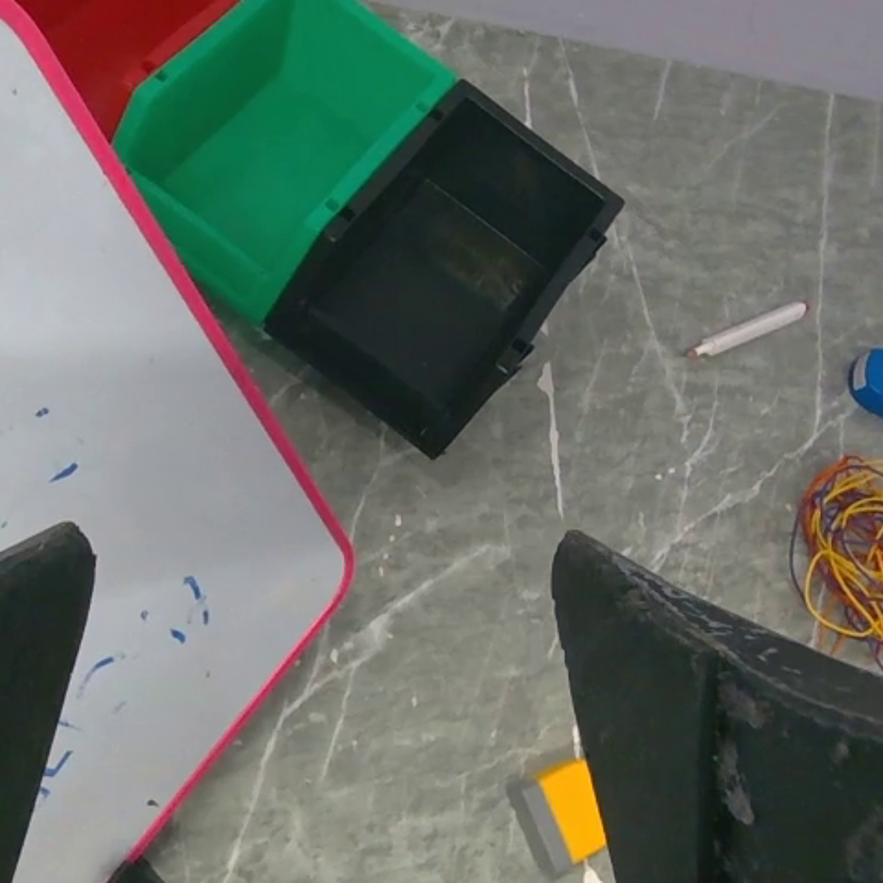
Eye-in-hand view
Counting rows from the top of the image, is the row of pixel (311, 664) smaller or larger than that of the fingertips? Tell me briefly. The row number is larger for pixel (311, 664).
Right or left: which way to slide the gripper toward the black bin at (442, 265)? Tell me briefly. right
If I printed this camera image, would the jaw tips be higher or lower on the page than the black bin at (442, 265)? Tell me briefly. The jaw tips are lower in the camera image.
